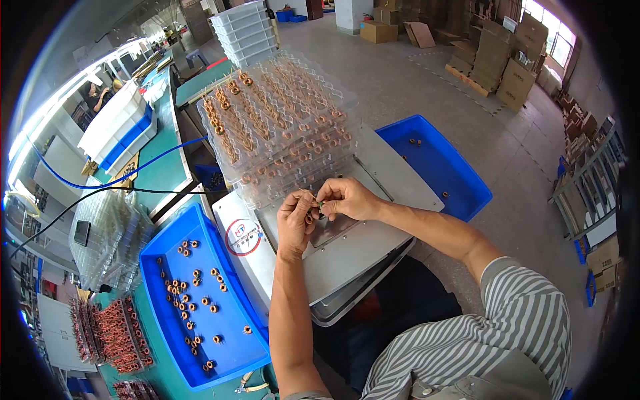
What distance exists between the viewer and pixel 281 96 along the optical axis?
1.293 feet

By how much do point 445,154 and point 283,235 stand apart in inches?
24.64

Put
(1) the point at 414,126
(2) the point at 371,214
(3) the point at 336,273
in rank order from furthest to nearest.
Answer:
(1) the point at 414,126 > (3) the point at 336,273 > (2) the point at 371,214

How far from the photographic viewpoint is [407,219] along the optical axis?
0.356 m

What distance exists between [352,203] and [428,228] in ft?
0.513

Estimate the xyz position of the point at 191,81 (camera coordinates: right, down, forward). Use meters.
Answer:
(-0.940, -0.943, 1.059)

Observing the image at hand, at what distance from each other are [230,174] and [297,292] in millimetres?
261

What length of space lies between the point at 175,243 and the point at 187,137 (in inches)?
20.00

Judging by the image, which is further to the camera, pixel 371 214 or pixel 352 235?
pixel 352 235

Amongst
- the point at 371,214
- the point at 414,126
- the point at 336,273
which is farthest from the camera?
the point at 414,126

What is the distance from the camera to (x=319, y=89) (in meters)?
0.387

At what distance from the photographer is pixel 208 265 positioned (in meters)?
0.472

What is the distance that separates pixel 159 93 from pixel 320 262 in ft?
5.593

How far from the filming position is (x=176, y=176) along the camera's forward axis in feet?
2.027

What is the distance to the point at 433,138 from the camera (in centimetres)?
65.0

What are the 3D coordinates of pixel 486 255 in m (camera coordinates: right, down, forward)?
(0.305, 0.083, 0.272)

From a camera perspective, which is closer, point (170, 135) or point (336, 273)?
point (336, 273)

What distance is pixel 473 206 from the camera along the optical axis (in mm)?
534

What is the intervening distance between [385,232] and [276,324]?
0.967 feet

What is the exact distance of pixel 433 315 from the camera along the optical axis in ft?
1.445

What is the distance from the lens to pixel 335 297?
1.755ft

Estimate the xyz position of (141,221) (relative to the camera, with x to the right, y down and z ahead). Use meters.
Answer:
(-0.603, 0.041, 0.499)
